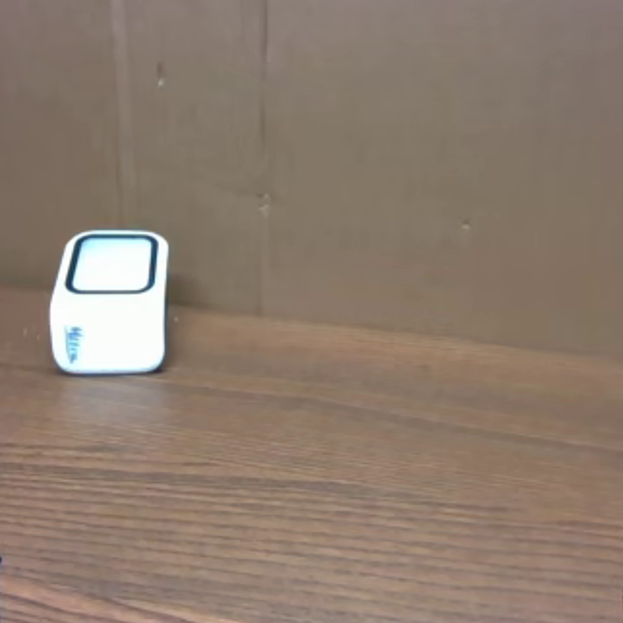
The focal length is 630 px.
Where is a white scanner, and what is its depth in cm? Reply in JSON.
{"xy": [113, 302], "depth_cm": 50.7}
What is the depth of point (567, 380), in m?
0.56
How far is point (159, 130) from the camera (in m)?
0.60
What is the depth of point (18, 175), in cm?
64.7
